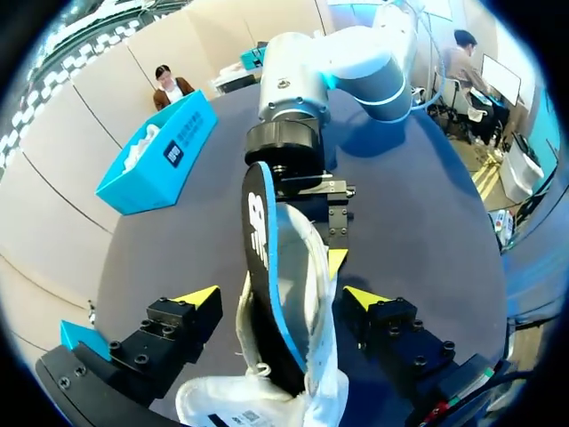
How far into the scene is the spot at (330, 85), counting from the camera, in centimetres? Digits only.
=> 22.6
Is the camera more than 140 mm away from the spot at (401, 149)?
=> Yes.
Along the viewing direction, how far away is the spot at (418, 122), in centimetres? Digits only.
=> 32.4
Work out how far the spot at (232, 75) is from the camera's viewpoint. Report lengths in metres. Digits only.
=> 1.237
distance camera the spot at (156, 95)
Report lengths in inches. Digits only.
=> 54.4
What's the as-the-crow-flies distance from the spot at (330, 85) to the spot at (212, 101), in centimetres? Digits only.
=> 74.5
